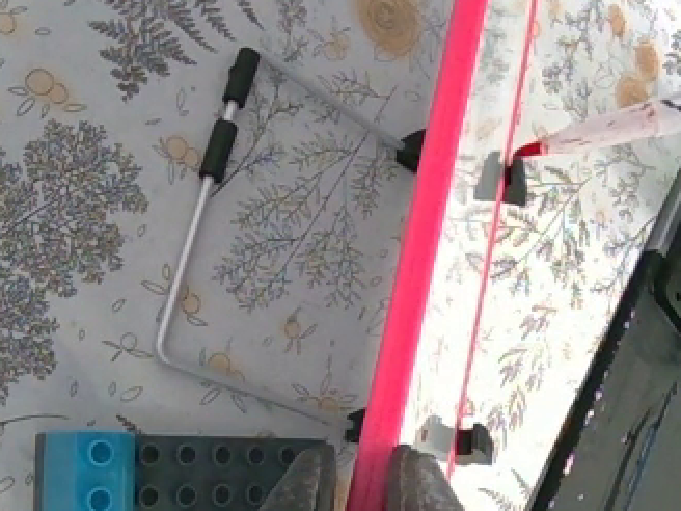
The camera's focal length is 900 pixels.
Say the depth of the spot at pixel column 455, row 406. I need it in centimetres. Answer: roughly 46.4 cm
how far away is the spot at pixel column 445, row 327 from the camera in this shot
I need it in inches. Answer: roughly 18.5 in
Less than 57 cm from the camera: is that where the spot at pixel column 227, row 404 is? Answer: yes
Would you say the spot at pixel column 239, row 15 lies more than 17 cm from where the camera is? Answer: yes
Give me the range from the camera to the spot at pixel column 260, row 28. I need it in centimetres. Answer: roughly 42.9 cm
